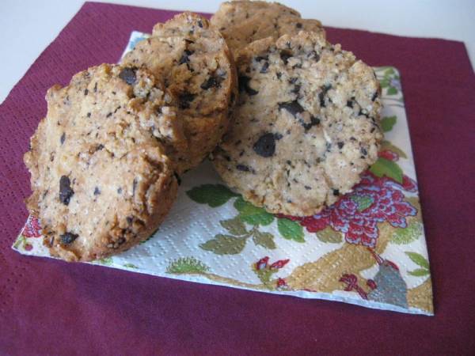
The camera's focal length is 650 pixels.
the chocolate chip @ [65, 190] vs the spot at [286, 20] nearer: The chocolate chip @ [65, 190]
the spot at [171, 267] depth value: 22.7 cm
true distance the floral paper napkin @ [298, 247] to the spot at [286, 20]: 9.4 cm
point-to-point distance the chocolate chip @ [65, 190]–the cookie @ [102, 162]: 1.9 cm
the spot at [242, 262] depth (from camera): 23.0 cm
